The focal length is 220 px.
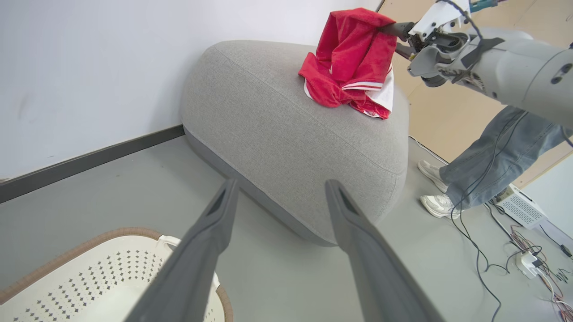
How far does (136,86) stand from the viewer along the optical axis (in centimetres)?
44.6

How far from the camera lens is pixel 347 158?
1.329 feet

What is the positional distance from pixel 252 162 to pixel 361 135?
233 millimetres

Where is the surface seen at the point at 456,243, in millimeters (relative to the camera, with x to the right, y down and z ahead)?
(737, 386, 906)

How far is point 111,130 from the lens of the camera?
0.465 m

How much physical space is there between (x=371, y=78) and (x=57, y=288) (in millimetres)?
549

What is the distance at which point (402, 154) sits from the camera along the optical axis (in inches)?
17.52

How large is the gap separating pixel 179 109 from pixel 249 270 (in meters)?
0.443

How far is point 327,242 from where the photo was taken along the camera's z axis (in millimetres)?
495

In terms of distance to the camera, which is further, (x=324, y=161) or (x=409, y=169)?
(x=409, y=169)

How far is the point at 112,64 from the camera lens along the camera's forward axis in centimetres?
37.7

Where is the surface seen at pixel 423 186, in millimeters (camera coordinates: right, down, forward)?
(740, 173, 1152)

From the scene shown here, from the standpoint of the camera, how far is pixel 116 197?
44.7 cm

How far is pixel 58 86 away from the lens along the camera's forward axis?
32.9cm

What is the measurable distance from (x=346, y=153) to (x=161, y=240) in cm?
32.6

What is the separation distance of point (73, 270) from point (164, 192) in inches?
10.38

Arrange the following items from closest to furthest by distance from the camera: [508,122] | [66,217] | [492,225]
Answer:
[66,217]
[508,122]
[492,225]

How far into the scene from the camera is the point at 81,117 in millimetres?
393

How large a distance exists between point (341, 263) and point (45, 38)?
73.2cm

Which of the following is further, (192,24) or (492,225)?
(492,225)

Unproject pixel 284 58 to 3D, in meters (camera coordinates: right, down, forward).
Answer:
(-0.002, -0.222, 0.509)

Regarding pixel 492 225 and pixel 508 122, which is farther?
pixel 492 225

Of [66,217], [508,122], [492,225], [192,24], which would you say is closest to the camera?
[66,217]
